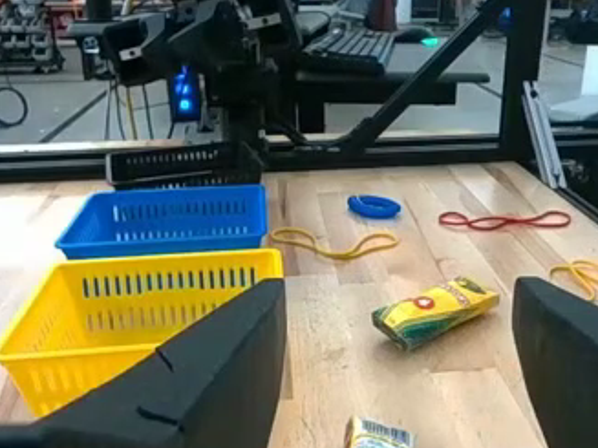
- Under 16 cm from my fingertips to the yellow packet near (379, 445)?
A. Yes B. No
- B.
